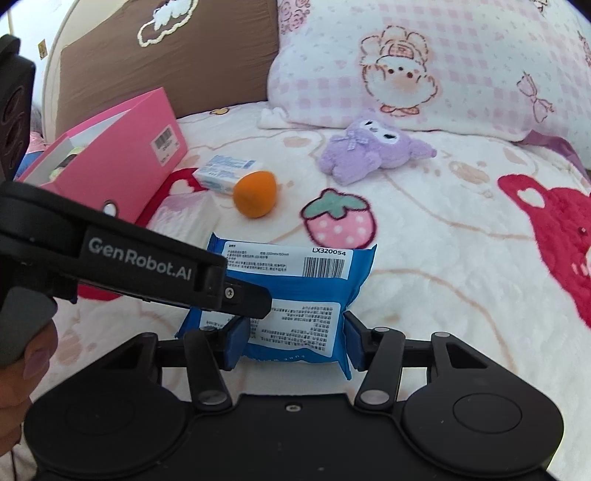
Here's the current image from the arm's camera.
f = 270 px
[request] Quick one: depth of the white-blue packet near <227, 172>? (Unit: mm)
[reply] About 283mm
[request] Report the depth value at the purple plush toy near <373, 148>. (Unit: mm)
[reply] About 244mm
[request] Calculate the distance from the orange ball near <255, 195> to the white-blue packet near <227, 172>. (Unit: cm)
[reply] About 6.7cm
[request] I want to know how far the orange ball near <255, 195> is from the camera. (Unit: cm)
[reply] About 24.0cm
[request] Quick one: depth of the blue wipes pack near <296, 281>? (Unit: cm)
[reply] About 14.5cm
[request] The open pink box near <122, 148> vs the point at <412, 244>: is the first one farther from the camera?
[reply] Yes
